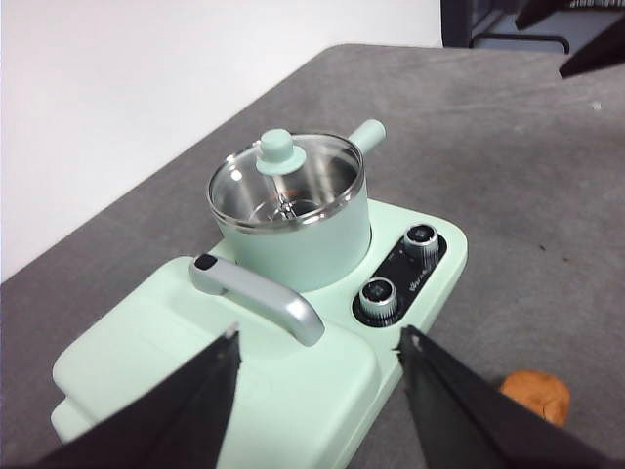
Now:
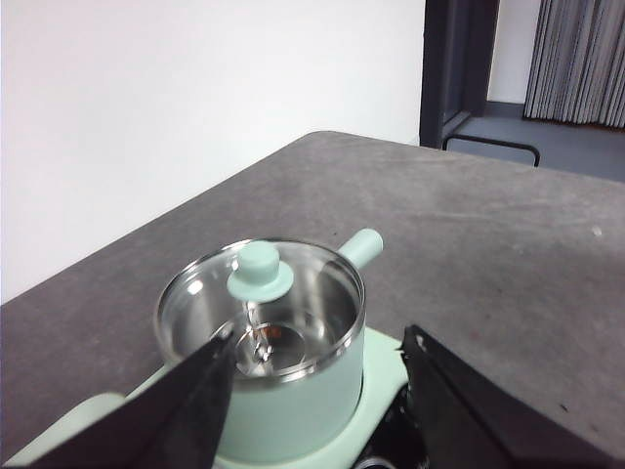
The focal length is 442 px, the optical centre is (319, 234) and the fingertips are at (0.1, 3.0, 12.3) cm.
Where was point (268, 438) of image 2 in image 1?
[296, 272]
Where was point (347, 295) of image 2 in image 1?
[350, 169]
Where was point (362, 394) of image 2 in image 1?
[371, 246]
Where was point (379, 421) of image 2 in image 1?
[382, 261]
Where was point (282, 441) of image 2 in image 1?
[307, 274]
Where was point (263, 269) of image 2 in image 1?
[280, 149]
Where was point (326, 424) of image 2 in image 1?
[340, 262]
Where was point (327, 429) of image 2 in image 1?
[341, 266]
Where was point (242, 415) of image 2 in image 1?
[276, 252]
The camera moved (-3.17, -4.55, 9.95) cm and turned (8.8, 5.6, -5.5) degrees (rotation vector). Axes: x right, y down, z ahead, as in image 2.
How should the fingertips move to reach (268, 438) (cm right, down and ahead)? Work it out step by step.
In image 1: (296, 272)
Lens distortion: small
With the camera's turn undone = (296, 272) rotated by (-8.8, -5.6, 5.5) degrees = (244, 338)
Disparity in y = 338 - 438 = -100 px
Pixels from centre = 338 - 234 = 104 px
Depth = (focal length · move down - pixels from centre · move ahead) / disparity = (442 · (-4.55) - 104 · 9.95) / (-100) = (-2011.1 - 1034.8) / (-100) = -3045.9 / (-100) = 30.5 cm
Right of the camera = (x - centre x) · depth / focal length = (268 - 319) · 30.5 / 442 = -3.5 cm
Down from the camera = (y - centre y) · depth / focal length = (438 - 234) · 30.5 / 442 = 14.1 cm
From the fingertips = (right, down, depth) - fingertips = (-3.5, 14.1, 30.5) - (0.1, 3.0, 12.3) = (-3.6, 11.1, 18.2) cm
Between the fingers? no
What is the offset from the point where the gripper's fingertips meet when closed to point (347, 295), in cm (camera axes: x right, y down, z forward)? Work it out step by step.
In image 1: (350, 169)
Lens distortion: small
With the camera's turn undone = (350, 169) rotated by (-8.8, -5.6, 5.5) degrees = (309, 239)
Disparity in y = 239 - 295 = -56 px
Pixels from centre = 239 - 234 = 5 px
Depth = (focal length · move down - pixels from centre · move ahead) / disparity = (442 · (-4.55) - 5 · 9.95) / (-56) = (-2011.1 - 49.75) / (-56) = -2060.85 / (-56) = 36.8 cm
Right of the camera = (x - centre x) · depth / focal length = (347 - 319) · 36.8 / 442 = 2.3 cm
Down from the camera = (y - centre y) · depth / focal length = (295 - 234) · 36.8 / 442 = 5.1 cm
From the fingertips = (right, down, depth) - fingertips = (2.3, 5.1, 36.8) - (0.1, 3.0, 12.3) = (2.2, 2.1, 24.5) cm
Between the fingers? no
